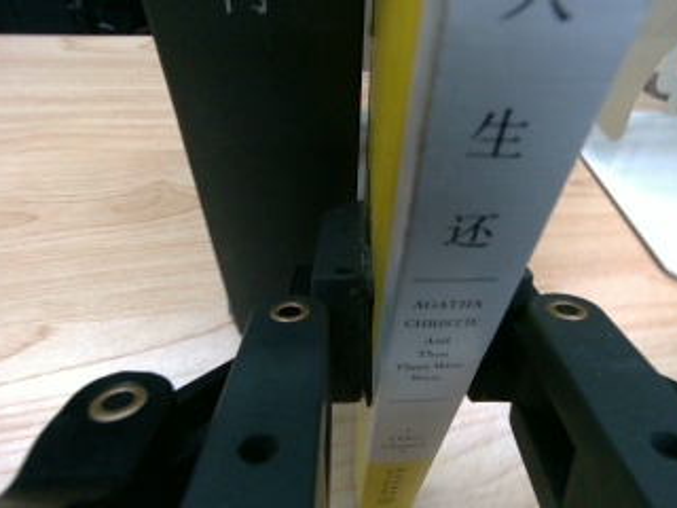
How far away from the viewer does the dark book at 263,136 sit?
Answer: 9.3 centimeters
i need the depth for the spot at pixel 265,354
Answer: 6.6 centimeters
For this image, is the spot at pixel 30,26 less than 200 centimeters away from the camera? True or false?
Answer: True
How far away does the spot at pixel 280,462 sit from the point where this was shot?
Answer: 4.9 centimeters
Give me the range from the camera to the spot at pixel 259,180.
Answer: 10.1 centimeters
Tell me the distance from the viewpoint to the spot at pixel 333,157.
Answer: 9.9 centimeters
